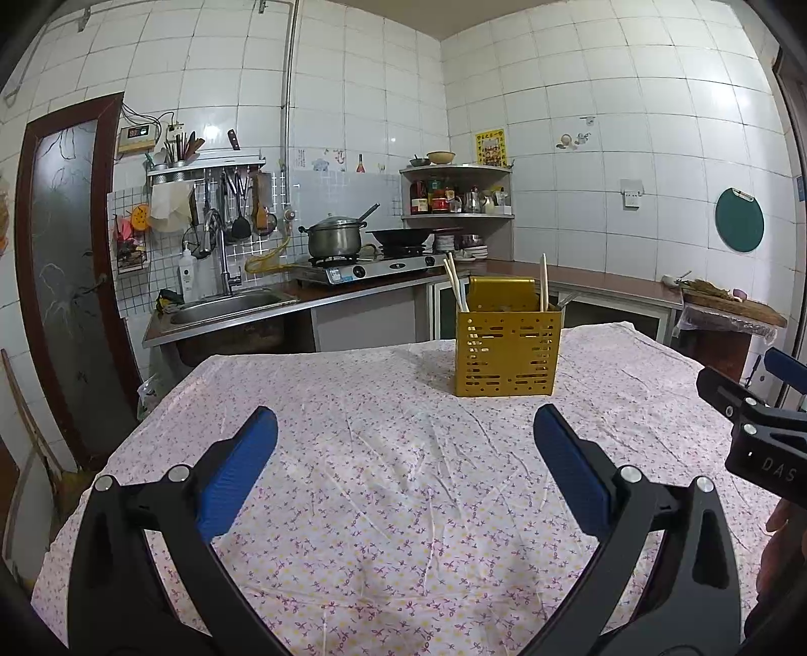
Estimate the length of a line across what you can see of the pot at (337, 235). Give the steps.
Actual size ≈ 18.6 cm
Edge pixels: (339, 216), (350, 256)
Size in pixels = √((350 - 339)² + (256 - 216)²) = 41 px
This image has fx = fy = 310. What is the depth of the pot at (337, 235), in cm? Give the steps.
Depth = focal length × actual size / size in pixels = 310 × 18.6 / 41 = 140.6 cm
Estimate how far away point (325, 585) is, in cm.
17.0
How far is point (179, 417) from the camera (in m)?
0.372
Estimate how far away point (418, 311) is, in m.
1.541
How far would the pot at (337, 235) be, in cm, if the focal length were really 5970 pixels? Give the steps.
Depth = focal length × actual size / size in pixels = 5970 × 18.6 / 41 = 2708.3 cm
